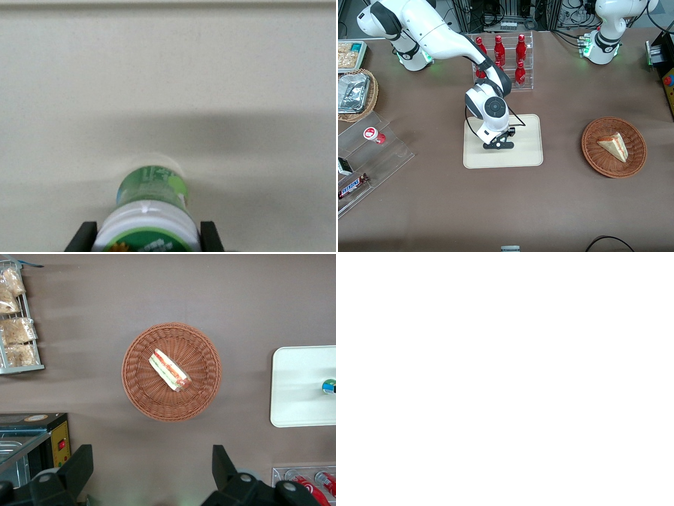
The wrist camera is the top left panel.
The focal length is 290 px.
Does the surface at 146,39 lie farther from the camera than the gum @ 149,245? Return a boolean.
true
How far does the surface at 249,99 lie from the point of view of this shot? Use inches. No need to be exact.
The surface at 249,99 sits about 8in away.
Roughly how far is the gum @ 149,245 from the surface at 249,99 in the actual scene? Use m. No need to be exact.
0.12m or so.
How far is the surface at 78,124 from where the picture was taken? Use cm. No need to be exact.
20cm, roughly.
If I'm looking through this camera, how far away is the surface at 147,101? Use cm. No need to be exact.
Looks like 20cm.
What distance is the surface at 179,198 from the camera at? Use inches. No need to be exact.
Estimated at 7in.
